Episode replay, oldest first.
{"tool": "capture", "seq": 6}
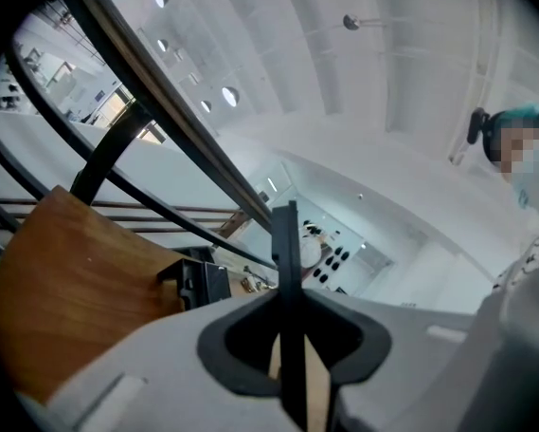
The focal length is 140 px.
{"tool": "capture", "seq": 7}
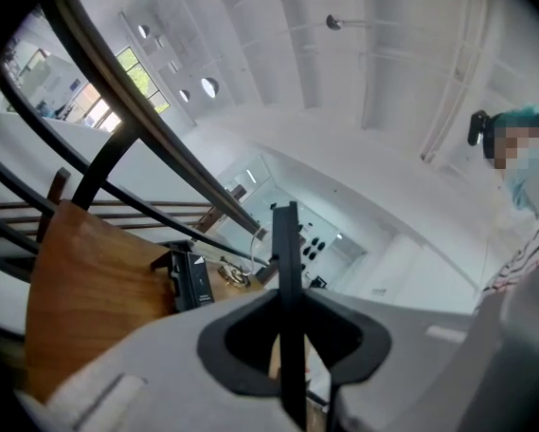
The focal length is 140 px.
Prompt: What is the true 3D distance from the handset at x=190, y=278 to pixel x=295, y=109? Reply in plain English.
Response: Going straight from the handset at x=190, y=278 to pixel x=295, y=109 covers 4.25 metres.

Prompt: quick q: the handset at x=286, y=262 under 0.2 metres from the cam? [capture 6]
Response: yep

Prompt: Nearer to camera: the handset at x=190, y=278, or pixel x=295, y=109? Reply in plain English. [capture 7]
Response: For the handset at x=190, y=278 versus pixel x=295, y=109, closer to the camera is the handset at x=190, y=278.

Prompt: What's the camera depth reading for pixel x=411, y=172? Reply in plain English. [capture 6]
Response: The range from the camera to pixel x=411, y=172 is 1.41 metres.

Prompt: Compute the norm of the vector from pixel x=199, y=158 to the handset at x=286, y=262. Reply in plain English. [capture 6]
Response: The 3D distance between pixel x=199, y=158 and the handset at x=286, y=262 comes to 0.40 metres.

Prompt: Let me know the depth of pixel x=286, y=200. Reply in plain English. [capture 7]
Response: From the lens, pixel x=286, y=200 is about 4.41 metres away.

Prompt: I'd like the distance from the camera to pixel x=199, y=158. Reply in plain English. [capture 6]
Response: Looking through the camera, pixel x=199, y=158 is about 0.38 metres away.

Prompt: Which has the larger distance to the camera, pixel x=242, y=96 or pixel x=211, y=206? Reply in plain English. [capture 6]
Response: Of pixel x=242, y=96 and pixel x=211, y=206, the more distant from the viewpoint is pixel x=242, y=96.

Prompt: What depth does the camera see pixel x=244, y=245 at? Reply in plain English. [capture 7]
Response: The image puts pixel x=244, y=245 at a depth of 3.95 metres.

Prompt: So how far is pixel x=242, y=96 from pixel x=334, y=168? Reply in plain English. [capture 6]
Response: The estimated distance from pixel x=334, y=168 to pixel x=242, y=96 is 4.30 metres.

